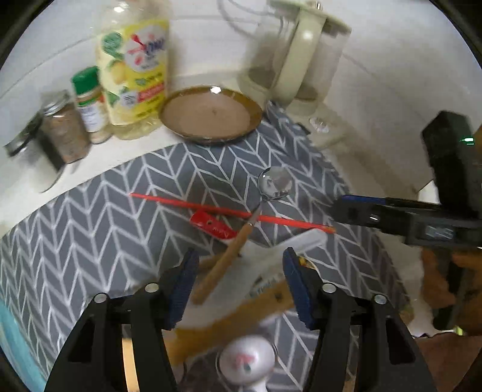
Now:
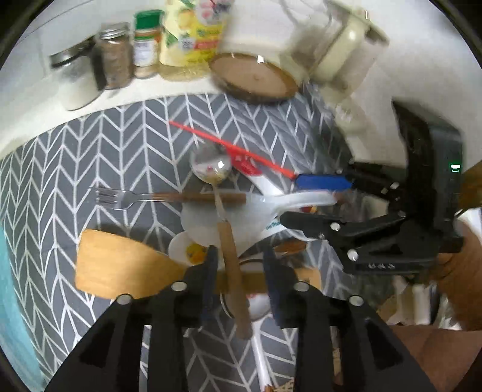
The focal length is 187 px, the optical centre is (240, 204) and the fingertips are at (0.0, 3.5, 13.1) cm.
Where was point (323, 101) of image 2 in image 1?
[292, 121]
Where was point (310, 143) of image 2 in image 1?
[288, 172]
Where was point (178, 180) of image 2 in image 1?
[151, 260]
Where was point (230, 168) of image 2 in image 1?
[203, 235]
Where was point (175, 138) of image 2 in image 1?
[139, 212]
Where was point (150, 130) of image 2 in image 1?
[114, 208]
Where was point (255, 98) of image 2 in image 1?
[216, 141]
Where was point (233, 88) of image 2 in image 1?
[188, 136]
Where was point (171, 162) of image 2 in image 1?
[140, 242]
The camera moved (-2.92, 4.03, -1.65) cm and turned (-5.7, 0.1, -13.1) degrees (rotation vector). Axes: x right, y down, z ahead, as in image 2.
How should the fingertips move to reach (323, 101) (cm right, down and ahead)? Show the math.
Match in image 1: (292, 121)
Lens distortion: too large to triangulate
Depth ≈ 21.1 cm
Right of the camera ≈ 11.5 cm
Down from the camera ≈ -14.2 cm
From the fingertips = (right, down, depth) - fingertips = (11.5, -14.2, 21.1) - (0.0, 3.5, 13.1) = (11.5, -17.7, 8.0) cm
Between the fingers? no
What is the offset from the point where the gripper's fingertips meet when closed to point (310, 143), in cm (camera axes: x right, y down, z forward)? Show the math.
Match in image 1: (288, 172)
Lens distortion: too large to triangulate
Depth ≈ 24.8 cm
Right of the camera ≈ 10.1 cm
Down from the camera ≈ -8.8 cm
From the fingertips = (right, down, depth) - fingertips = (10.1, -8.8, 24.8) - (0.0, 3.5, 13.1) = (10.1, -12.3, 11.7) cm
Between the fingers? no
